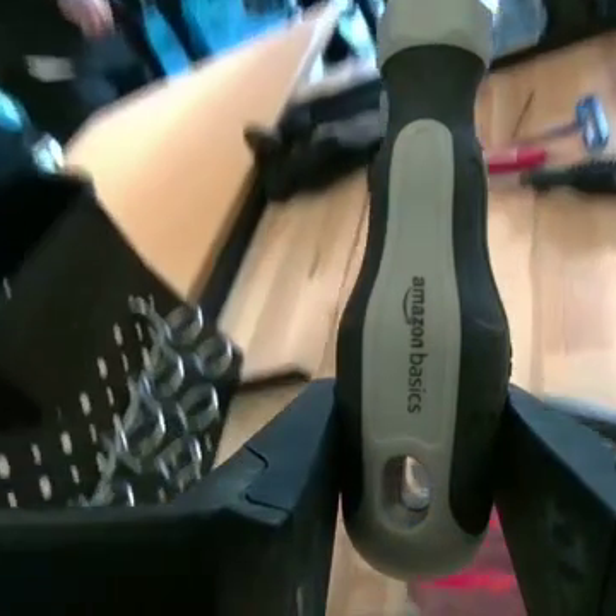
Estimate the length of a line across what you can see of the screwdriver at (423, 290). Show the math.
Real span ~ 2.4 cm
Opposite edges: (353, 290), (497, 290)
Apparent span = 497 - 353 = 144 px
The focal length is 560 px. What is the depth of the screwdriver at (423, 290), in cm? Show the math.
Depth = focal length * real span / apparent span = 560 * 2.4 / 144 = 9.3 cm
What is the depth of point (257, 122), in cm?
88.8
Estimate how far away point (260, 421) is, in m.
0.450
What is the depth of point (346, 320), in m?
0.096
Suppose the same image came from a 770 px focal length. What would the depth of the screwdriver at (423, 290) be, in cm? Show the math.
Depth = focal length * real span / apparent span = 770 * 2.4 / 144 = 12.8 cm
